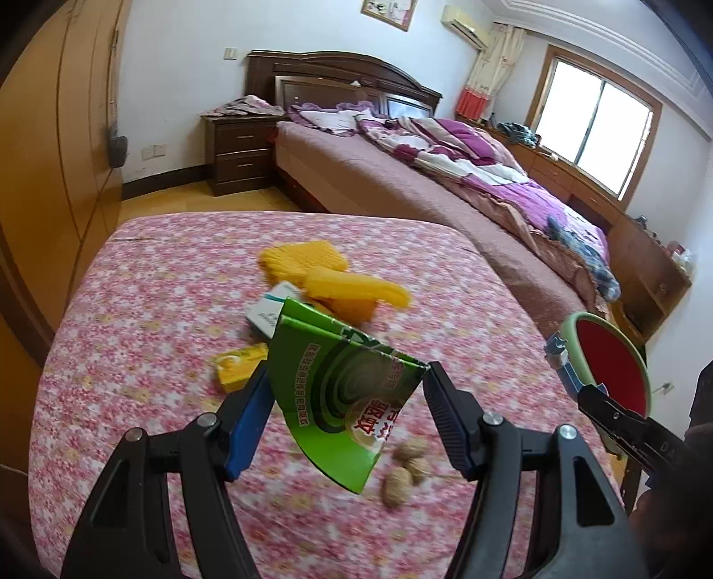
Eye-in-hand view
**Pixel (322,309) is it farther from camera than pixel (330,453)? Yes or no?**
Yes.

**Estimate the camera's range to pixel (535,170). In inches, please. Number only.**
90.2

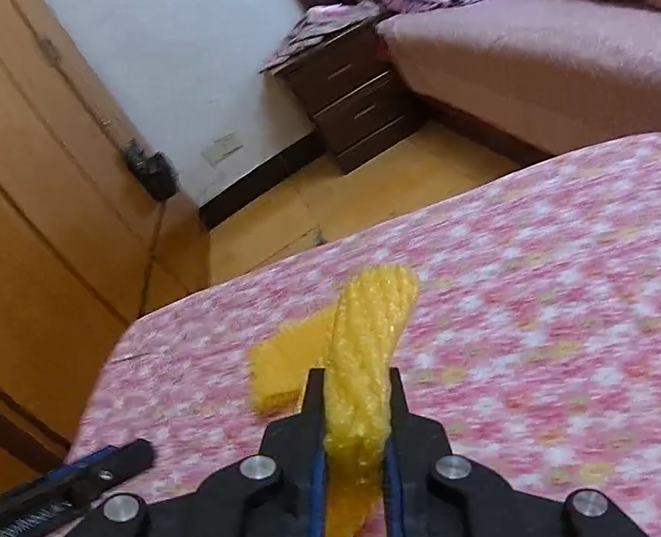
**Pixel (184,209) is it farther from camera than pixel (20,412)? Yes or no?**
Yes.

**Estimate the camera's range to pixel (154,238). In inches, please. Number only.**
55.0

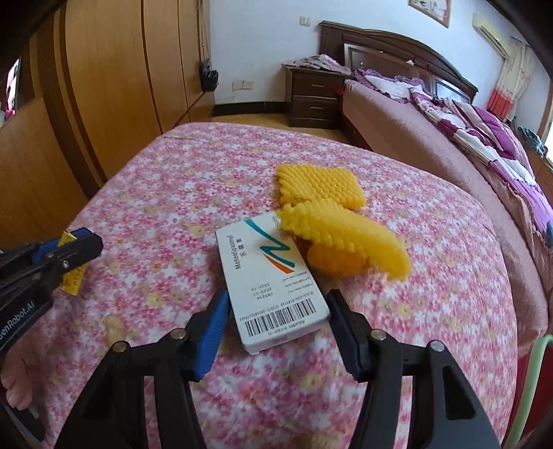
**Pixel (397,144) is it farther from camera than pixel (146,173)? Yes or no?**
Yes.

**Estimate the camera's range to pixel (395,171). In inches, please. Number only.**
9.5

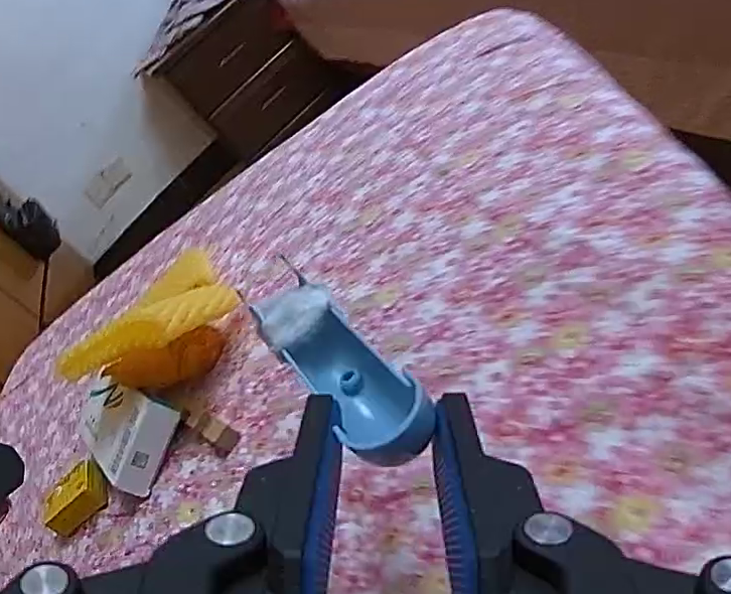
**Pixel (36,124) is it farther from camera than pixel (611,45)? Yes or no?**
Yes.

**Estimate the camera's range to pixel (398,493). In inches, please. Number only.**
8.0

